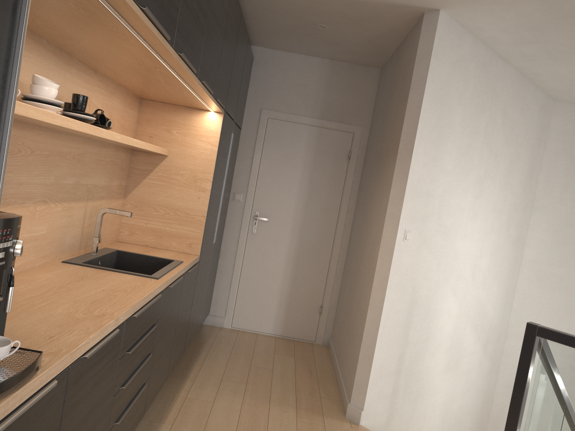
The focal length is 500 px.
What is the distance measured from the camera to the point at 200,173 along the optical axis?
11.6 feet

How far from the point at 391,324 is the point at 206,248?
1.49 m

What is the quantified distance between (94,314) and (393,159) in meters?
2.20

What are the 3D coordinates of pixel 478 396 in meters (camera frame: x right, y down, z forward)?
(1.76, 1.67, 4.59)

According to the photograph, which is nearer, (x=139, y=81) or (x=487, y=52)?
(x=139, y=81)

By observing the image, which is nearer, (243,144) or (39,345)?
(39,345)

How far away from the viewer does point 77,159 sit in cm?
265

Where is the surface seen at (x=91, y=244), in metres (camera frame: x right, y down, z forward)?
(-1.21, 0.18, 3.07)

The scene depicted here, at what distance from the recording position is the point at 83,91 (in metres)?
2.58

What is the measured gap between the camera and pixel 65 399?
149 centimetres

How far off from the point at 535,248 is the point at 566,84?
5.07 ft

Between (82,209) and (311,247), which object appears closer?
(82,209)

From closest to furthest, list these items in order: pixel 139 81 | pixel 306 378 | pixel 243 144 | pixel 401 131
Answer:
pixel 139 81 < pixel 401 131 < pixel 306 378 < pixel 243 144

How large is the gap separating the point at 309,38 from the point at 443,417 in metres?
3.34

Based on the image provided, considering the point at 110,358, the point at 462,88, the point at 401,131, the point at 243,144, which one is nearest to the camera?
the point at 110,358

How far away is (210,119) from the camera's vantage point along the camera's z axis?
11.5 ft

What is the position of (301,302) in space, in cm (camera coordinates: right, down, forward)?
(14, 84, 482)

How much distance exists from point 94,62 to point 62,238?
93 cm

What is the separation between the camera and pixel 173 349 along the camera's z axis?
3.16 meters

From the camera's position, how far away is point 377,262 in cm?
326

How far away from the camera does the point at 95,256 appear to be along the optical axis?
2.87 metres

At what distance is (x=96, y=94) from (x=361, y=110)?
2660 mm

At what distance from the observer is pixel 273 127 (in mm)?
4729
